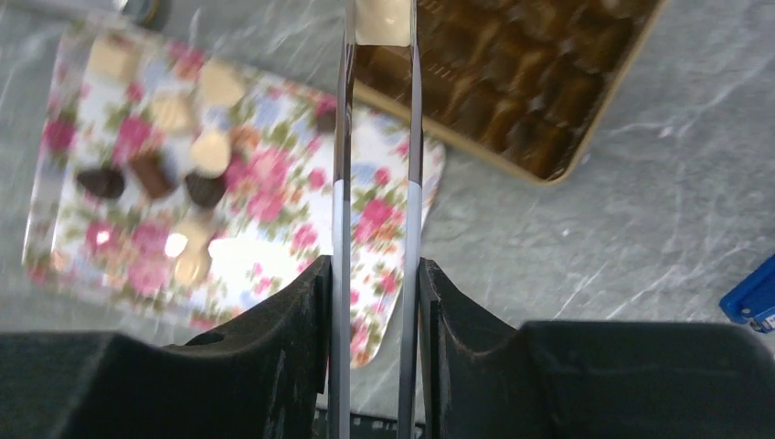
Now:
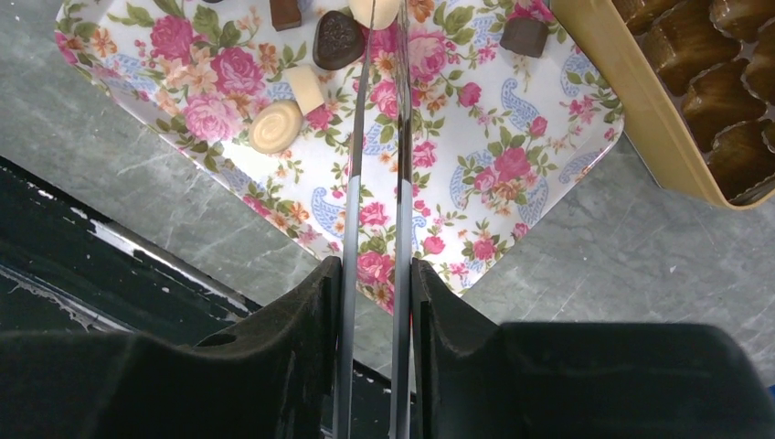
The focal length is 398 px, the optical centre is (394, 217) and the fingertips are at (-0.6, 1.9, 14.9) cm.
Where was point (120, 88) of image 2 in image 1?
[80, 285]
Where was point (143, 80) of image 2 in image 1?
[93, 273]
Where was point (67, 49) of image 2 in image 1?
[36, 277]
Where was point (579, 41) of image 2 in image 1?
[374, 105]
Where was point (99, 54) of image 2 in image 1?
[59, 269]
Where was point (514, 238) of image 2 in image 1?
[403, 267]
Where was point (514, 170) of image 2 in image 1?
[380, 216]
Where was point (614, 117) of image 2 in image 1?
[432, 146]
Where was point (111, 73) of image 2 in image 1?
[71, 278]
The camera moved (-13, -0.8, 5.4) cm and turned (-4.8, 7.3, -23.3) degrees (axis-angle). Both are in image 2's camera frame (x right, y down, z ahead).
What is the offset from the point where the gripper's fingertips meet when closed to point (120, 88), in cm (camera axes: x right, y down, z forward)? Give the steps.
Match in image 1: (80, 285)
Lens distortion: small
Corrected for the turn = (80, 285) rotated by (4.8, -7.3, 23.3) degrees = (-7, 102)
Parallax in x = -7 - 120 = -127 px
Pixels from centre = -7 - 394 = -401 px
Depth = (focal length * move right - pixels from centre * move ahead) / parallax = (398 * (-13) - (-401) * 5.4) / (-127) = (-5174 - (-2165.4)) / (-127) = -3008.6 / (-127) = 23.7 cm
Right of the camera: about -16.6 cm
Down from the camera: about -7.8 cm
Offset = (right, down, depth) - fingertips = (-16.6, -7.8, 23.7) - (-0.6, 1.9, 14.9) = (-16.0, -9.7, 8.8) cm
Would the fingertips close on that exact spot? no
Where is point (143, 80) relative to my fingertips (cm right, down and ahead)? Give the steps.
Match in image 1: (93, 273)
Lens distortion: small
Corrected for the turn = (93, 273) rotated by (4.8, -7.3, 23.3) degrees = (13, 95)
Parallax in x = 13 - 143 = -130 px
Pixels from centre = 13 - 394 = -381 px
Depth = (focal length * move right - pixels from centre * move ahead) / parallax = (398 * (-13) - (-381) * 5.4) / (-130) = (-5174 - (-2057.4)) / (-130) = -3116.6 / (-130) = 24.0 cm
Right of the camera: about -15.4 cm
Down from the camera: about -8.3 cm
Offset = (right, down, depth) - fingertips = (-15.4, -8.3, 24.0) - (-0.6, 1.9, 14.9) = (-14.8, -10.2, 9.1) cm
Would the fingertips close on that exact spot? no
